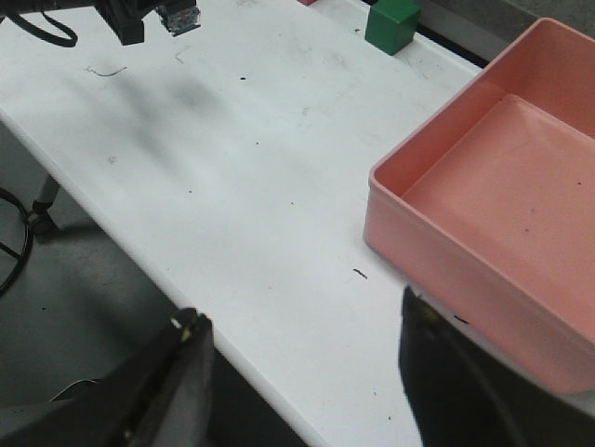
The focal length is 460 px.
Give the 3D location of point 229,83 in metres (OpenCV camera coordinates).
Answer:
(-0.081, -0.160, 0.569)

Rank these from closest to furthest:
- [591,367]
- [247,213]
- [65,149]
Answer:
[591,367], [247,213], [65,149]

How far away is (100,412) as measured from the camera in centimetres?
7.0

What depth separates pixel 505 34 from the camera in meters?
0.551

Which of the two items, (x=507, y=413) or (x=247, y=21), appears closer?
(x=507, y=413)

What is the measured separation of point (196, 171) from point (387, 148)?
216 millimetres

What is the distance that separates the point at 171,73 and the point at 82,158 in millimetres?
158

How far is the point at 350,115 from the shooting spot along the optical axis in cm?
55.1

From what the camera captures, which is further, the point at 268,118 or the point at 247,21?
the point at 247,21

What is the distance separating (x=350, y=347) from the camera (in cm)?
39.9

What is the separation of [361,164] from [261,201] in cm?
12.1

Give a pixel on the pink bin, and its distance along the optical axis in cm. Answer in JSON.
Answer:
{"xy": [483, 214], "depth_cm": 47.4}

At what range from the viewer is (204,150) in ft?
1.671

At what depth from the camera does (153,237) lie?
447 millimetres

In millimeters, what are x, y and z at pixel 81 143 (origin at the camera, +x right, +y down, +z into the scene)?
(-233, -75, 504)

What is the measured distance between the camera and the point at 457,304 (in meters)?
0.403

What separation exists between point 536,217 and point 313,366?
0.279m

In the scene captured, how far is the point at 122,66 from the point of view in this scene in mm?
573
